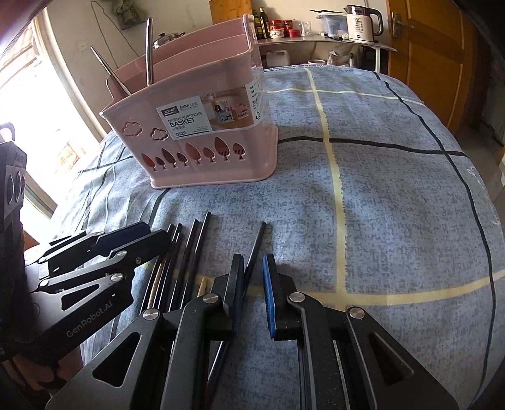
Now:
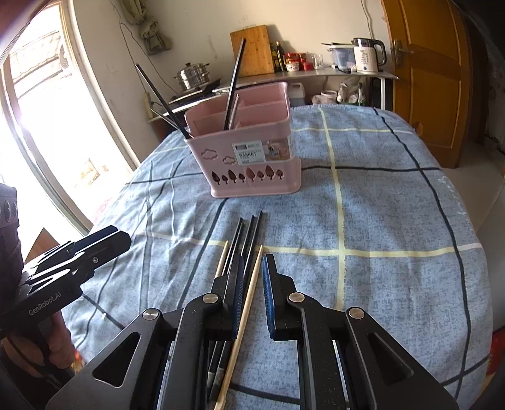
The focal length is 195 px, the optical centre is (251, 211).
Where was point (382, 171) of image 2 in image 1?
[399, 150]
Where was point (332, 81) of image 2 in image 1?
[321, 49]
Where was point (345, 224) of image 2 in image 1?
[349, 242]
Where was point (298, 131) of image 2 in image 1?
[276, 93]
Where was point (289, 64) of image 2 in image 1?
[273, 30]
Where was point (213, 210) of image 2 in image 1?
[147, 208]
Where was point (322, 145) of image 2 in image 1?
[310, 108]
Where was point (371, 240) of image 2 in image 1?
[390, 272]
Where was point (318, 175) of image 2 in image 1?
[304, 151]
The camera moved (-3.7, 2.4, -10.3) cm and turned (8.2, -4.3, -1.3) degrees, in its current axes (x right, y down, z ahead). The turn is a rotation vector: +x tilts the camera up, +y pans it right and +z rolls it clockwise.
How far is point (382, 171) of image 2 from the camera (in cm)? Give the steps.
Match in image 1: (399, 150)
Lens distortion: too large to triangulate
Depth by eye ≈ 25.4 cm
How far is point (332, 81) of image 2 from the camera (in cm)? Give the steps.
Match in image 1: (321, 49)
Lens distortion: too large to triangulate
Depth by eye ≈ 120.4 cm
